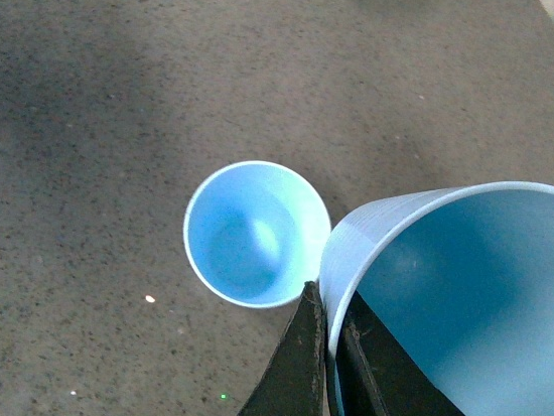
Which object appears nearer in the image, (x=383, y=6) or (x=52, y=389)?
(x=52, y=389)

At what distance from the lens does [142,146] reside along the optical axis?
0.29 meters

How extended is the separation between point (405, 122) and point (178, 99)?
0.19 m

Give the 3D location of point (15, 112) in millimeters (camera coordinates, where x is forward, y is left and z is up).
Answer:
(272, 174, 64)

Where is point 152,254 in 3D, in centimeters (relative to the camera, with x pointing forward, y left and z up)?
(26.8, 8.2, -3.0)

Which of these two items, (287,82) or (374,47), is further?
(374,47)

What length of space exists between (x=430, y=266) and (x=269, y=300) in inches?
3.45

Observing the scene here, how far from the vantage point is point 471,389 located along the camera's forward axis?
12.8cm

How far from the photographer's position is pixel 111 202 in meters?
0.27

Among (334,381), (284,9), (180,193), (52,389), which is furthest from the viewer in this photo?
(284,9)

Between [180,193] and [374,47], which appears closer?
[180,193]

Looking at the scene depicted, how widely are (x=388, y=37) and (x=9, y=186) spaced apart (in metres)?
0.33

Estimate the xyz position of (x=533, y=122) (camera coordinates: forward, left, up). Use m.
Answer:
(0.384, -0.255, 0.085)

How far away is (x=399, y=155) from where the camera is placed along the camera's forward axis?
0.34 meters

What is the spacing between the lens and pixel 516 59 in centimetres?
40.4

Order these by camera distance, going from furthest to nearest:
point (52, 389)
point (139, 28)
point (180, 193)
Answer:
point (139, 28) > point (180, 193) > point (52, 389)

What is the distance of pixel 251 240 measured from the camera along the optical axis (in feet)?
0.91

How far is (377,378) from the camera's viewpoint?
6.7 centimetres

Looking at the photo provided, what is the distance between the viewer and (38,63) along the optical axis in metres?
0.28

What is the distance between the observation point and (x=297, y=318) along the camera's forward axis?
0.08m

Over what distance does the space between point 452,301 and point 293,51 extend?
0.26 m

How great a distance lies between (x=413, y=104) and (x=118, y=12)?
25.6cm

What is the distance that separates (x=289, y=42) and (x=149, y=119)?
13.7 cm
